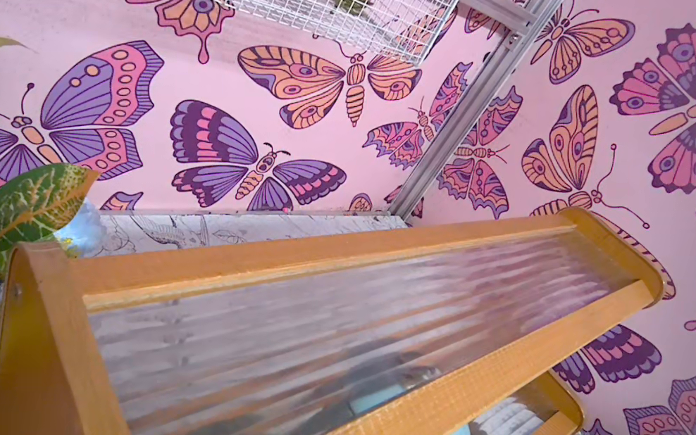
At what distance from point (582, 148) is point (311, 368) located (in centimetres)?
74.1

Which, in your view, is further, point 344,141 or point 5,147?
point 344,141

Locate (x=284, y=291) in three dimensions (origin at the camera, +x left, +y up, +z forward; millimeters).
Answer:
(29, -31, 203)

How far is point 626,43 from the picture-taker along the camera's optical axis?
75.5 cm

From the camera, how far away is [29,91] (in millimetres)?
467

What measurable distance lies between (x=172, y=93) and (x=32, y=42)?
161mm

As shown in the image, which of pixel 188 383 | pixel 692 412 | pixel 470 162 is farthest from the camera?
pixel 470 162

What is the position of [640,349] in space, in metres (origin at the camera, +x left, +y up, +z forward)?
(-0.423, -0.185, 0.745)

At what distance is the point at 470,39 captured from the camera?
2.668ft

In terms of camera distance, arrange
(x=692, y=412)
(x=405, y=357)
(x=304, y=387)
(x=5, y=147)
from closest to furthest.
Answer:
1. (x=304, y=387)
2. (x=405, y=357)
3. (x=5, y=147)
4. (x=692, y=412)

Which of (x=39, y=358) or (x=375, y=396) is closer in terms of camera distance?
(x=39, y=358)

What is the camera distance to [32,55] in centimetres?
45.0

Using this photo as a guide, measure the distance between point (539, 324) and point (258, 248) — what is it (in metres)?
0.17

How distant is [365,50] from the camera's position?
0.71 metres

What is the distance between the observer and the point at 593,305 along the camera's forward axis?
340 mm

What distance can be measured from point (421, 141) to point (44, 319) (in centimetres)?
85.7

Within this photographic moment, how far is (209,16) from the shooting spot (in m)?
0.54

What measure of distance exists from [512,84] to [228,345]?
0.82m

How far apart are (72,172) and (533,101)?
79.5 cm

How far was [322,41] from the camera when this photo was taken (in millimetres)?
655

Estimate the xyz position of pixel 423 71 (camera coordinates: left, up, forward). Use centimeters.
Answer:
(-11.4, 21.9, 80.0)

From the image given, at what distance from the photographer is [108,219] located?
1.894 ft

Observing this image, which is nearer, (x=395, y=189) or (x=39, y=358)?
(x=39, y=358)
